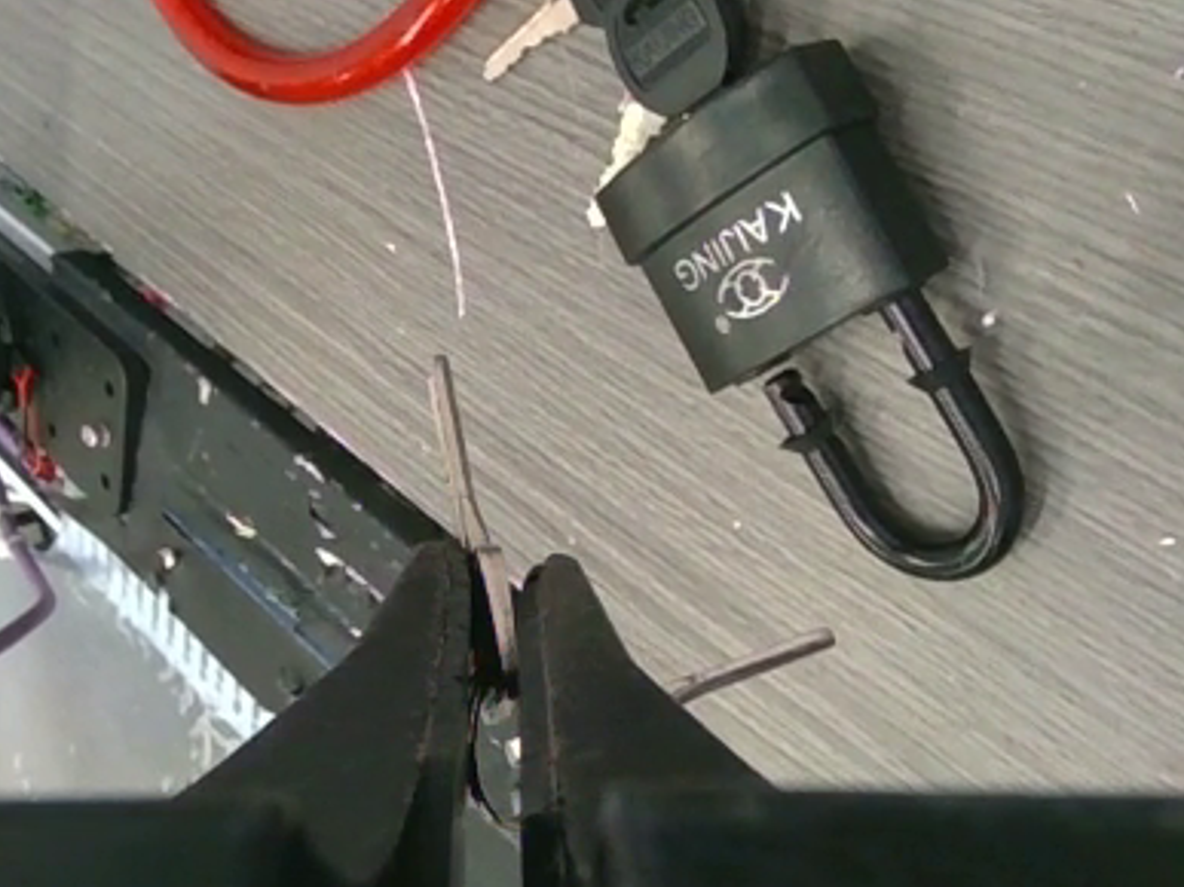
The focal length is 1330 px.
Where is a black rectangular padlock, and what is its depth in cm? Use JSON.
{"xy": [766, 209], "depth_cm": 23.9}
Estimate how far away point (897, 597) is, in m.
0.271
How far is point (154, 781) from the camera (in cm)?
54.1
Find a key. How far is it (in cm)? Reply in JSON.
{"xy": [558, 16], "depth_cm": 29.6}
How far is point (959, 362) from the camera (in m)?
0.237
